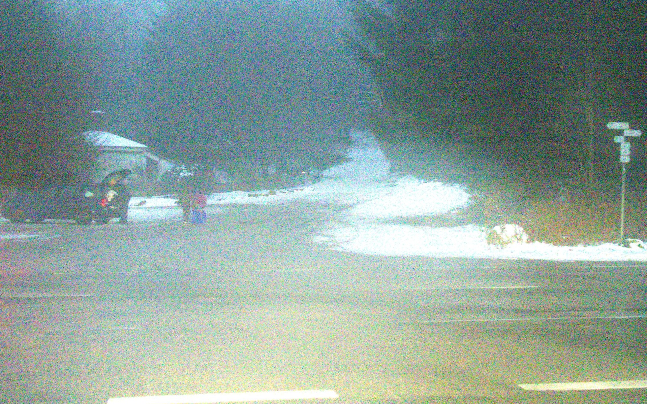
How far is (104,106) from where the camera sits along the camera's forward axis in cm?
4931

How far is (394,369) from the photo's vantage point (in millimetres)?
9167

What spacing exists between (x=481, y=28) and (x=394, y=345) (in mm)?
28736

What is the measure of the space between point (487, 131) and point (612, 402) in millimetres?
35278

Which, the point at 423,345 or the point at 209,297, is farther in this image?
the point at 209,297

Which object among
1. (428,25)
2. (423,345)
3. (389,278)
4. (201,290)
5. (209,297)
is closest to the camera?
(423,345)

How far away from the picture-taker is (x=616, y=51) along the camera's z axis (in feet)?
127

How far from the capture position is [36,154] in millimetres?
44495

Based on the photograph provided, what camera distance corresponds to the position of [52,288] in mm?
15300

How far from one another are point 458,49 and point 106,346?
29.9m

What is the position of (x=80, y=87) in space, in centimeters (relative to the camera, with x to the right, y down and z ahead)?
(-1014, -463, 4866)

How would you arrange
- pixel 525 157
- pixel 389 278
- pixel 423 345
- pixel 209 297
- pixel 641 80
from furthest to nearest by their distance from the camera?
pixel 525 157 > pixel 641 80 > pixel 389 278 > pixel 209 297 > pixel 423 345

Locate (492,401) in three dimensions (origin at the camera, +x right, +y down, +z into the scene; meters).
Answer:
(1.17, 1.38, 7.85)

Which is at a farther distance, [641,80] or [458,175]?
[458,175]

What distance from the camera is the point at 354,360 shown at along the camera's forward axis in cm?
940

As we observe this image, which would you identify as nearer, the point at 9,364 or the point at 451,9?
the point at 9,364

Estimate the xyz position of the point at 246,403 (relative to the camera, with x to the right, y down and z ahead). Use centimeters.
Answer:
(-51, 138, 779)

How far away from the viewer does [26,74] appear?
4420cm

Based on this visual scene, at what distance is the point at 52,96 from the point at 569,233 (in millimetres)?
19323

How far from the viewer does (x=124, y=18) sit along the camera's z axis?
43850 millimetres

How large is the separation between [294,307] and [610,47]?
86.1 feet

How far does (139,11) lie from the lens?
45.7m

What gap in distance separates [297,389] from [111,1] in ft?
122
